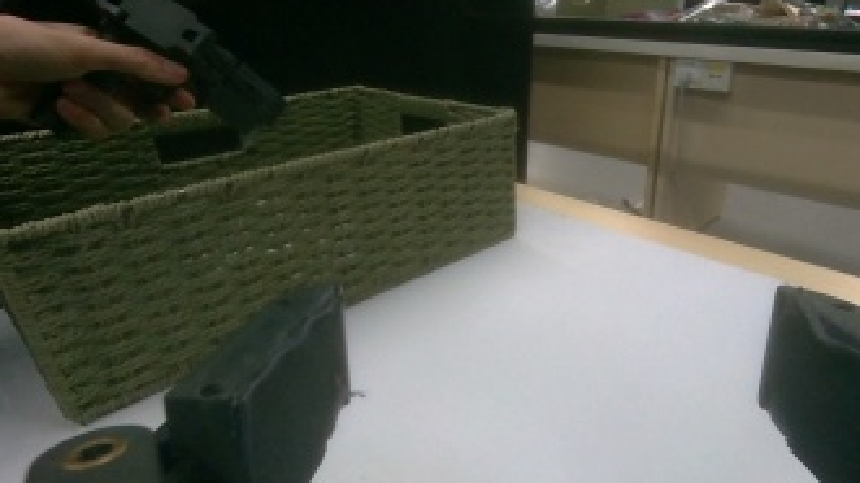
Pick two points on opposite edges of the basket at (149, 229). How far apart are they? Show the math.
True size: about 38.9 cm
Edge pixels: (0, 295), (443, 101)
Apparent size = sqrt((443 - 0)^2 + (295 - 101)^2) = 484 px
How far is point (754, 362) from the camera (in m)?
0.37
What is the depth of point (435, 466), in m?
0.29
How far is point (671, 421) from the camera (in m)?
0.32
